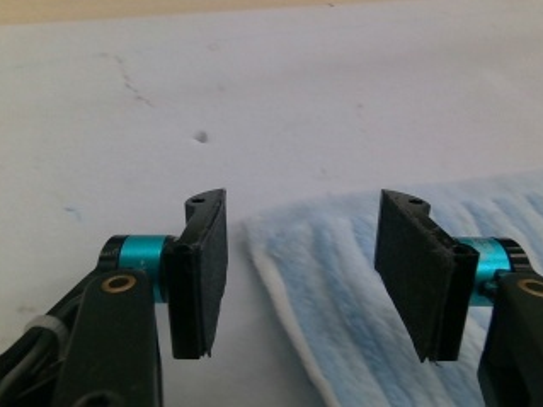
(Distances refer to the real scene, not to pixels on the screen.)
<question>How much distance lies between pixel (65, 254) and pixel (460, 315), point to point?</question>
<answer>4.6 inches</answer>
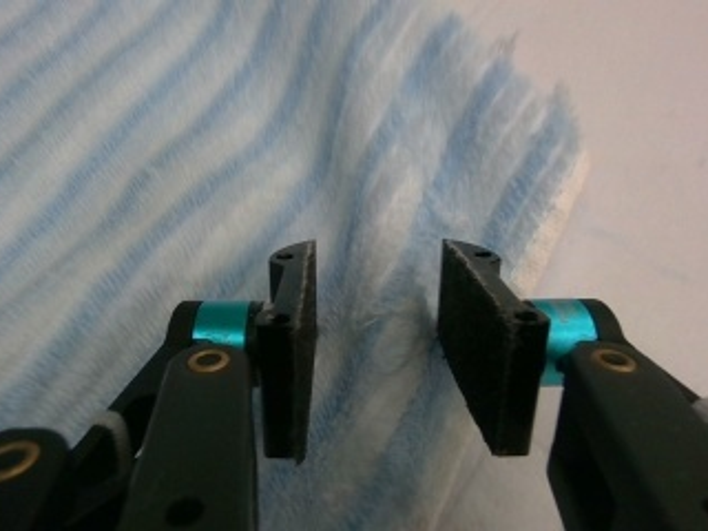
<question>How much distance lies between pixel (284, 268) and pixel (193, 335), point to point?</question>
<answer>0.8 inches</answer>
